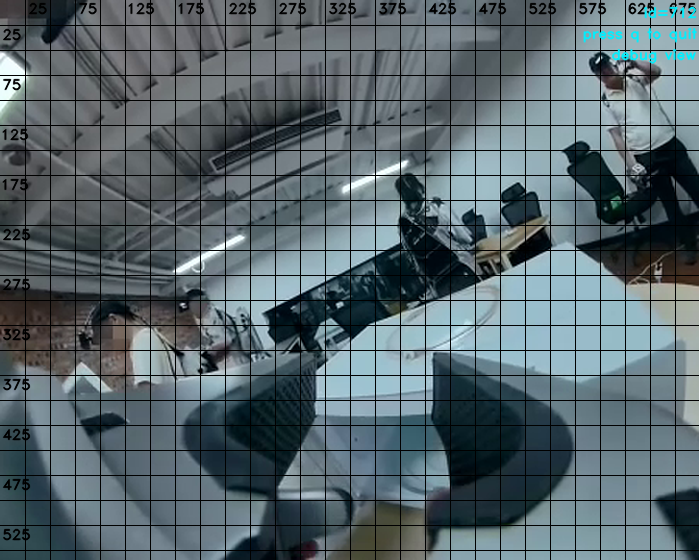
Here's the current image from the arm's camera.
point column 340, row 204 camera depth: 14 feet
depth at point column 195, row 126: 6 feet
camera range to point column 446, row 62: 7 feet
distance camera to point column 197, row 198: 8 feet
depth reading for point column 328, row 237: 14 feet
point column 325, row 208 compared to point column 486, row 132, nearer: point column 486, row 132
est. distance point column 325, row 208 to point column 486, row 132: 10 feet
